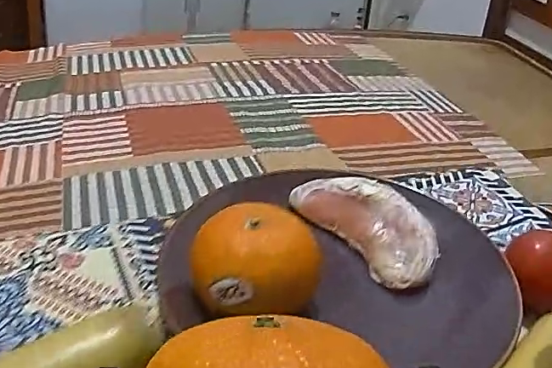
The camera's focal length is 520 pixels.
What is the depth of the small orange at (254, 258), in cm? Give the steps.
Actual size ≈ 6.2 cm
Opposite edges: (190, 258), (321, 258)
Apparent size = 321 - 190 = 131 px
Distance = focal length × actual size / apparent size = 520 × 6.2 / 131 = 24.6 cm
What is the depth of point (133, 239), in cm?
32.0
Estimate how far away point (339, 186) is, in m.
0.32
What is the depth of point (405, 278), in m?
0.28
